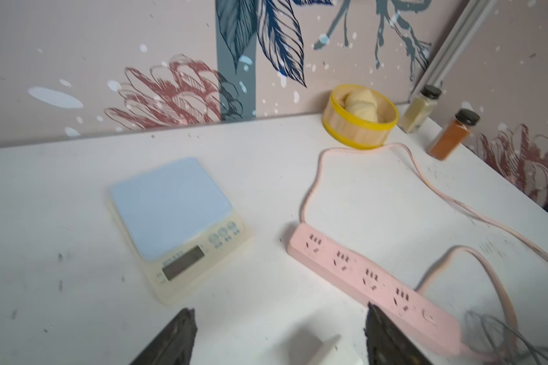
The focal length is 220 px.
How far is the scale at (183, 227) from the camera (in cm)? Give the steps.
Actual size ≈ 16.8 cm
Edges: (151, 171), (209, 274)
Apparent size = sqrt((209 - 151)^2 + (274 - 171)^2) = 118 px
Distance from the camera = focal length * actual size / apparent size = 220 * 16.8 / 118 = 31.3 cm
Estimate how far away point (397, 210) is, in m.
0.415
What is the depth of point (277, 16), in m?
0.443
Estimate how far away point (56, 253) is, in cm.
27.2
